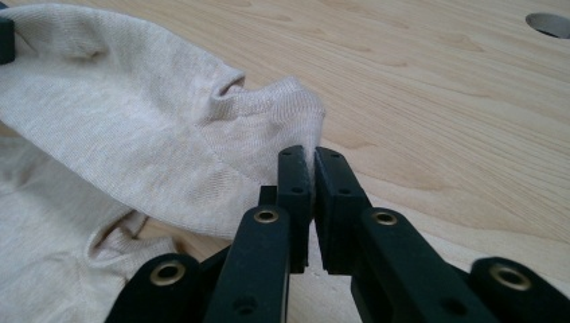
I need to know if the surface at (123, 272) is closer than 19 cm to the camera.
yes
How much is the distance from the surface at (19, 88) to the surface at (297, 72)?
They're about 16.7 cm apart.
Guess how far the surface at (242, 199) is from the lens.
The depth is 10.3 cm.
